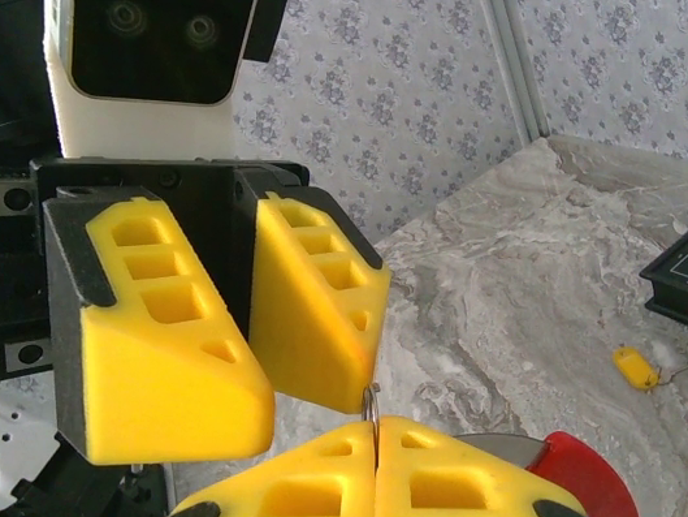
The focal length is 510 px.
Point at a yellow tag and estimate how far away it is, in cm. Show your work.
Location: (632, 363)
Edge pixels: (617, 349), (652, 387)
Apparent span = sqrt((652 - 617)**2 + (387 - 349)**2) = 52 px
True span ~ 4.5 cm
Depth = focal length * true span / apparent span = 510 * 4.5 / 52 = 44.1 cm
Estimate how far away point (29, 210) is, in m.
0.14
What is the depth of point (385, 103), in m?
0.78
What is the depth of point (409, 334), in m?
0.59
